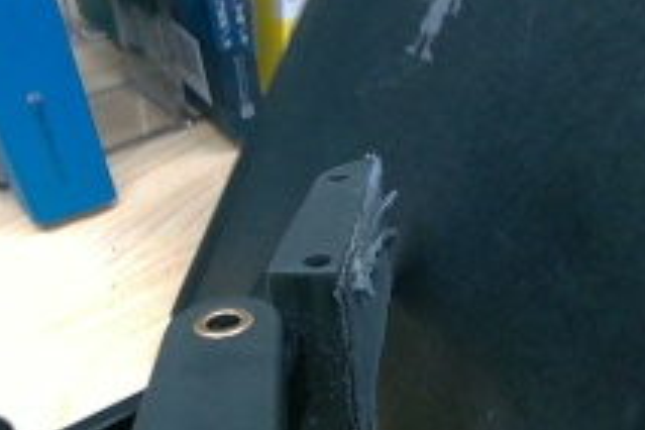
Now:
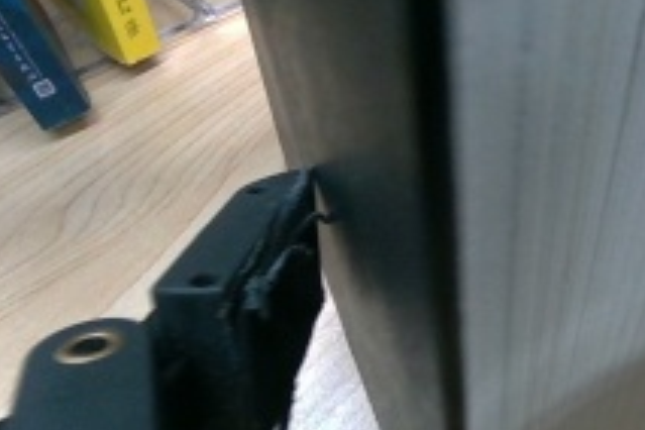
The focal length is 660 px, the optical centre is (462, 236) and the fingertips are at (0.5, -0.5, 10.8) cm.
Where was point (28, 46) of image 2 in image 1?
[249, 80]
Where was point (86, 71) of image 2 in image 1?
[263, 102]
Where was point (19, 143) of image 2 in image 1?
[208, 150]
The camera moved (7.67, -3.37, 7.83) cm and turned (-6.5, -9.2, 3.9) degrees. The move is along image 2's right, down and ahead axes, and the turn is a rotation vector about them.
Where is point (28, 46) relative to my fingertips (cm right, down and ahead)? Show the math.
Same point in image 1: (249, 80)
Lens distortion: small
Without the rotation = (249, 80) rotated by (6.5, 9.2, -3.9) degrees = (344, 18)
Shift in x = 344 - 28 = 316 px
Pixels from centre = 344 - 462 = -118 px
Depth = (focal length * move right - pixels from centre * move ahead) / shift = (660 * 7.67 - (-118) * 7.83) / 316 = (5062.2 - (-923.94)) / 316 = 5986.14 / 316 = 18.9 cm
Right of the camera: about -12.6 cm
Down from the camera: about -5.5 cm
From the fingertips = (right, down, depth) - fingertips = (-12.6, -5.5, 18.9) - (0.5, -0.5, 10.8) = (-13.1, -5.0, 8.1) cm
If I closed now, would that point be between the fingertips? no
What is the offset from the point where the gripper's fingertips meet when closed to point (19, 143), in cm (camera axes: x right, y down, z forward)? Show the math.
Same point in image 1: (208, 150)
Lens distortion: small
Without the rotation = (208, 150) rotated by (6.5, 9.2, -3.9) degrees = (312, 92)
Shift in x = 312 - 19 = 293 px
Pixels from centre = 312 - 462 = -150 px
Depth = (focal length * move right - pixels from centre * move ahead) / shift = (660 * 7.67 - (-150) * 7.83) / 293 = (5062.2 - (-1174.5)) / 293 = 6236.7 / 293 = 21.3 cm
Right of the camera: about -14.5 cm
Down from the camera: about -3.0 cm
From the fingertips = (right, down, depth) - fingertips = (-14.5, -3.0, 21.3) - (0.5, -0.5, 10.8) = (-15.0, -2.5, 10.5) cm
If I closed now, would that point be between the fingertips? no
